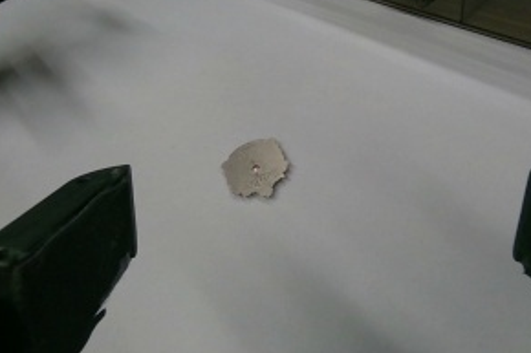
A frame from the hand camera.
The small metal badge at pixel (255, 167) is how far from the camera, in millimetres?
220 mm.
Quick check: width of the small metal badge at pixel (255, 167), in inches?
1.3 in.
